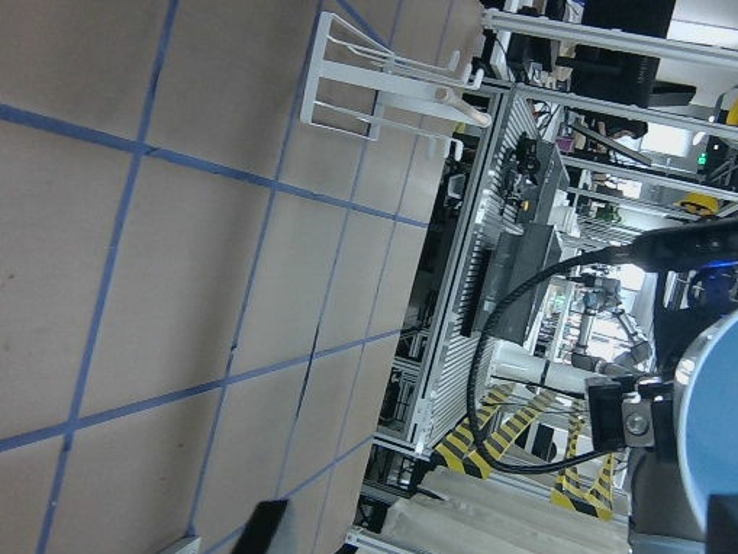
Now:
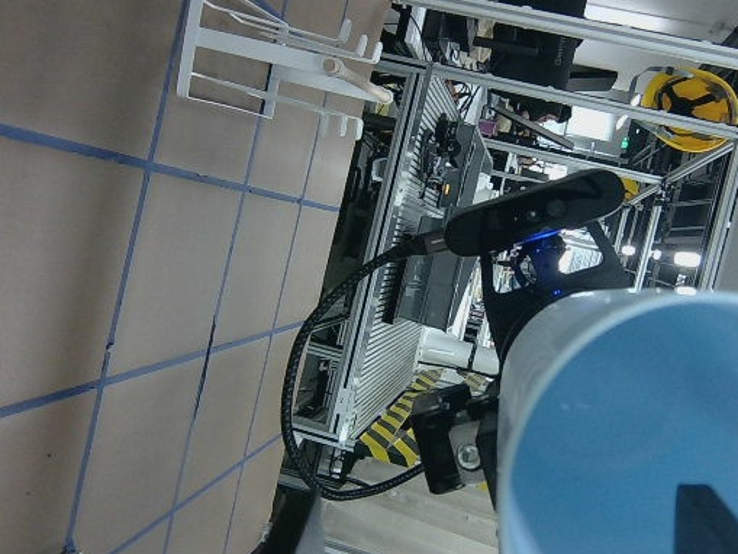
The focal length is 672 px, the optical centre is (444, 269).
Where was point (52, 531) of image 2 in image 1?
[178, 515]
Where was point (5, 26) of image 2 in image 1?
[173, 65]
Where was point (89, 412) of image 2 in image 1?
[214, 408]
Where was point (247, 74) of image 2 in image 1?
[357, 100]
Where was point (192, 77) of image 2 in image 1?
[314, 105]
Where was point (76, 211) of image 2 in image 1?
[216, 225]
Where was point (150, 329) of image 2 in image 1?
[266, 334]
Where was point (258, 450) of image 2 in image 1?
[347, 453]
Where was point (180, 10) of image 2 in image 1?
[307, 45]
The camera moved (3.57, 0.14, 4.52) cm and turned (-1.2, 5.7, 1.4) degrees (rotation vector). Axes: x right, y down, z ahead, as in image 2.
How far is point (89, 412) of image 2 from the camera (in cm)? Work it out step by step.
Same point in image 1: (214, 408)
Lens distortion: small
Corrected for the turn = (214, 408) rotated by (1.2, -5.7, -1.4) degrees = (141, 405)
Parallax in x = 141 − 89 = 52 px
Pixels from centre = 141 − 444 = -303 px
Depth = (focal length × move right − pixels from centre × move ahead) / parallax = (672 × 3.57 − (-303) × 4.52) / 52 = (2399.04 − (-1369.56)) / 52 = 3768.6 / 52 = 72.5 cm
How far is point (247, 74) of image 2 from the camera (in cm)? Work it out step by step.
Same point in image 1: (357, 100)
Lens distortion: small
Corrected for the turn = (357, 100) rotated by (1.2, -5.7, -1.4) degrees = (283, 85)
Parallax in x = 283 − 247 = 36 px
Pixels from centre = 283 − 444 = -161 px
Depth = (focal length × move right − pixels from centre × move ahead) / parallax = (672 × 3.57 − (-161) × 4.52) / 36 = (2399.04 − (-727.72)) / 36 = 3126.76 / 36 = 86.9 cm
